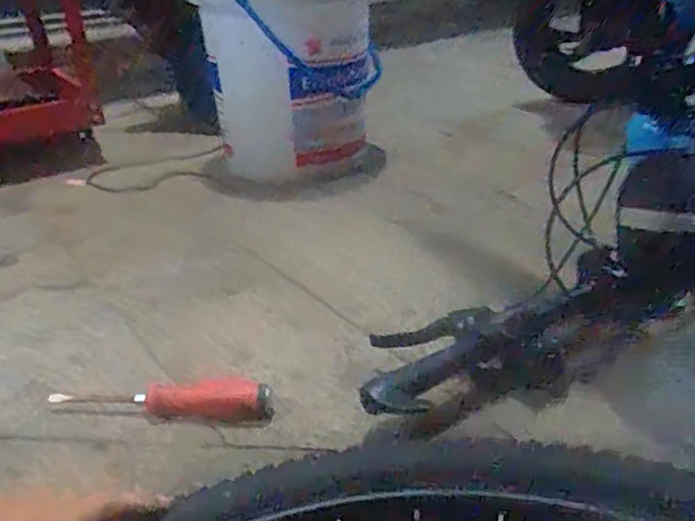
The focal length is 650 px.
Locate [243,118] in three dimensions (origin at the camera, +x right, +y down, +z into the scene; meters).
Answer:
(-0.187, -0.254, 1.166)

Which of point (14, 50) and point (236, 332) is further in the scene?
point (14, 50)

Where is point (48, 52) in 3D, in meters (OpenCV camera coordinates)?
(-0.607, -0.424, 1.319)

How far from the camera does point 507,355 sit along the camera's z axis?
62.2 centimetres

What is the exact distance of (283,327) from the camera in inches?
28.79

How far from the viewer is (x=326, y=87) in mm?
1041

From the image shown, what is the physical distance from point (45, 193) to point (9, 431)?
54.6 centimetres

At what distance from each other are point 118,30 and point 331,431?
1.082 meters

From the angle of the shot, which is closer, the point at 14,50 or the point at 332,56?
the point at 332,56

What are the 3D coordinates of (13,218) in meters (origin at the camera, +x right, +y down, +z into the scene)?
(-0.508, -0.064, 0.987)

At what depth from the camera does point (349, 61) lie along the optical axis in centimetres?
101.6

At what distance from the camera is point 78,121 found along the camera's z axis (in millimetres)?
1267

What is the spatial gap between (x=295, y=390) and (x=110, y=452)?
7.00 inches

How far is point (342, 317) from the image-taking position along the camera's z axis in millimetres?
751

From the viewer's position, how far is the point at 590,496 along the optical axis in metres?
0.412

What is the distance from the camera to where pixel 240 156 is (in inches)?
48.53

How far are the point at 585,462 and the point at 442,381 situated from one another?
17.9 cm

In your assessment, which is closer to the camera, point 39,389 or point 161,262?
point 39,389

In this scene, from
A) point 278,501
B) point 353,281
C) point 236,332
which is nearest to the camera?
point 278,501

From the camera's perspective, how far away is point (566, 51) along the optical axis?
3.946 ft

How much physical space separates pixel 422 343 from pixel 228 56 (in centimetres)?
65.4

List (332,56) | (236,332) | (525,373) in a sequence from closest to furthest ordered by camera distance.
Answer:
(525,373)
(236,332)
(332,56)

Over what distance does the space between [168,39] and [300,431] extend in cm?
89.9
